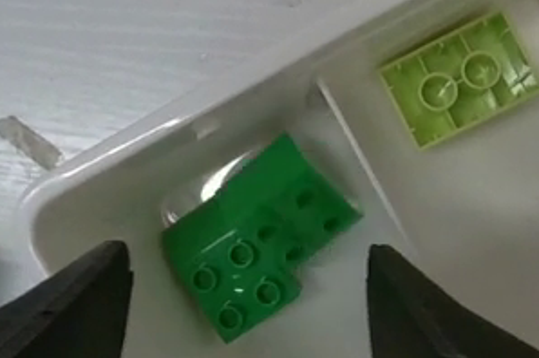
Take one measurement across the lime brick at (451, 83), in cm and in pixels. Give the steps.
Physical size ≈ 4.5 cm
Endpoints: (399, 110), (520, 49)
Apparent size = sqrt((520 - 399)^2 + (110 - 49)^2) = 136 px
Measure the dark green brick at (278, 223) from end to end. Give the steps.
Physical size ≈ 6.2 cm
Endpoints: (191, 297), (327, 184)
Apparent size = sqrt((327 - 191)^2 + (297 - 184)^2) = 177 px
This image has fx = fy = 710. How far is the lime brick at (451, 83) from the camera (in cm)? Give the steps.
Depth = focal length * physical size / apparent size = 710 * 4.5 / 136 = 23.5 cm
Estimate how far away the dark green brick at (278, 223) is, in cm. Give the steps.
Depth = focal length * physical size / apparent size = 710 * 6.2 / 177 = 24.9 cm
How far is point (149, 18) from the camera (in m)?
0.278
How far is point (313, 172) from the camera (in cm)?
24.3
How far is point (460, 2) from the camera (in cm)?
21.0
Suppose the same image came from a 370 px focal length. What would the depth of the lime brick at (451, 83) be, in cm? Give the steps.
Depth = focal length * physical size / apparent size = 370 * 4.5 / 136 = 12.2 cm
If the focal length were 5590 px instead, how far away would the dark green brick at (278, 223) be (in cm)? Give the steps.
Depth = focal length * physical size / apparent size = 5590 * 6.2 / 177 = 195.8 cm
